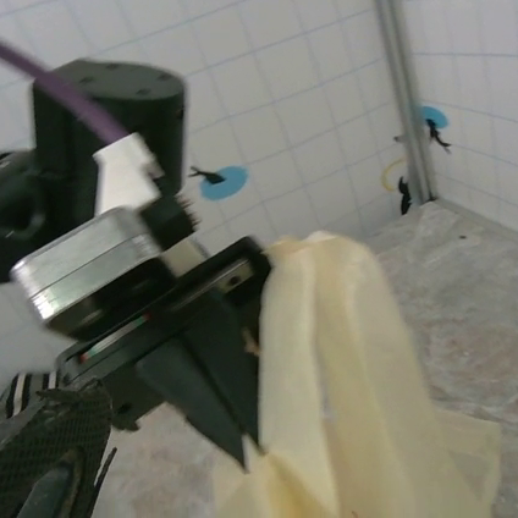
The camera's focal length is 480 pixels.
the pale-yellow plastic bag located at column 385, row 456 vertical misalignment, end effector frame = down: 5 centimeters
the pale-yellow plastic bag side relative to gripper (left/right) = right
the pale-yellow plastic bag approach-axis distance ahead of gripper = 3 centimeters
